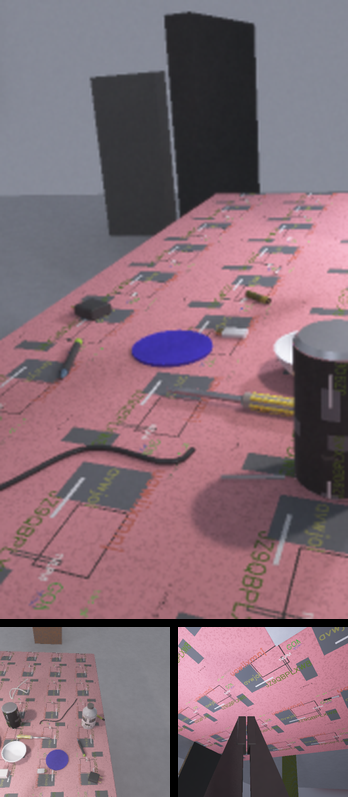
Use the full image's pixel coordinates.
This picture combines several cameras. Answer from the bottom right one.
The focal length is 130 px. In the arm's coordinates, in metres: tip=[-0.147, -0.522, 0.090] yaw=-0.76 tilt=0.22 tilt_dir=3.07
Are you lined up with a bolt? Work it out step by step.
Bolt: at (332, 698)
Going straight down, the gripper lands at: (263, 639)
Error right in the picture ≈ 0.172 m
Error up in the picture ≈ -0.113 m
Picture right, in the arm's axes = (cos(yaw), sin(yaw)) = (cos(-0.76), sin(-0.76)) = (0.725, -0.689)
Picture up, in the arm's axes = (-sin(yaw), cos(yaw)) = (0.689, 0.725)
Move = error right * picture right + error up * picture up = 0.172 * (0.725, -0.689) + (-0.113) * (0.689, 0.725) = (0.047, -0.200) m
New position = tip + move = (-0.147, -0.522) + (0.047, -0.200) = (-0.100, -0.722) m
Length of the move = sqrt(0.047^2 + (-0.200)^2) = 0.205 m
Lined up (within 0.02 m)? 0.205 >= 0.02, so no
